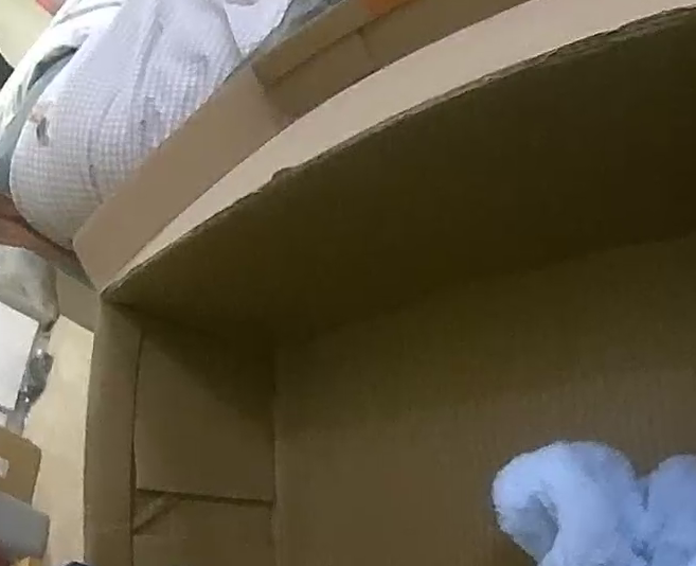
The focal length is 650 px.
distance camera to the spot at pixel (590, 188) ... 7.5 inches
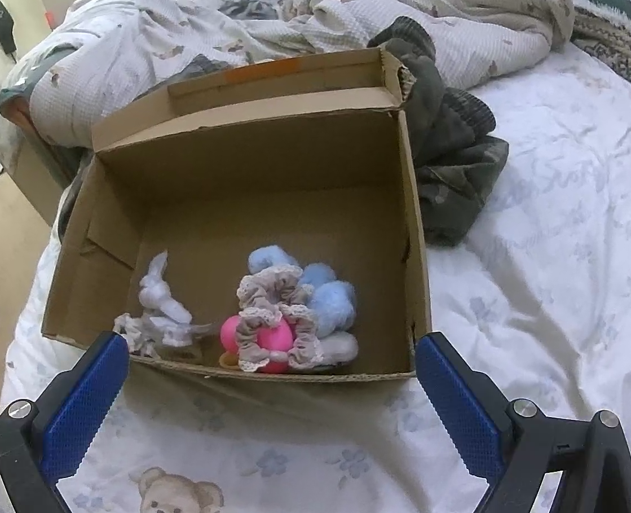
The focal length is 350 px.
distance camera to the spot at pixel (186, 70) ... 17.1 inches
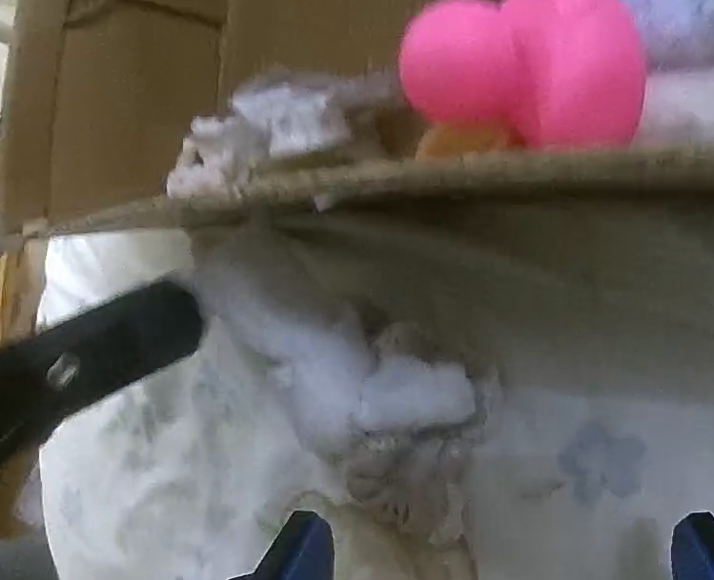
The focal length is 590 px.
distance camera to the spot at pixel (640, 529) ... 4.9 inches
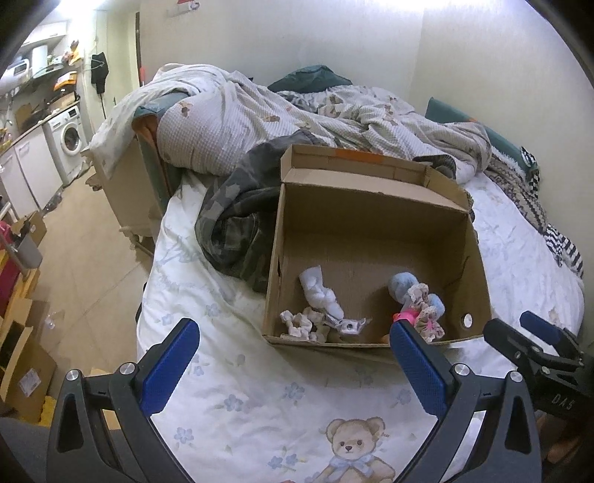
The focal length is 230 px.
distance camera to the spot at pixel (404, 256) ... 13.6 inches
